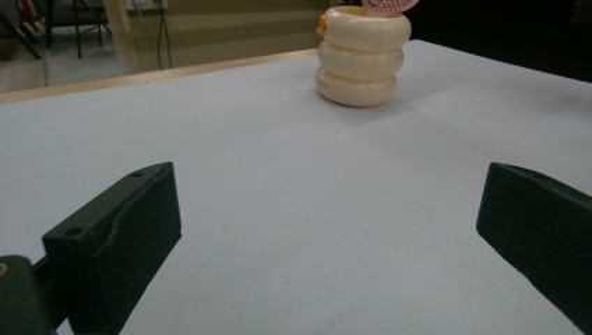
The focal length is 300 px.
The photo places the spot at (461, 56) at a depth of 0.58m.
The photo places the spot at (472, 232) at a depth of 0.21m.
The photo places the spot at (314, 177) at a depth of 0.25m.
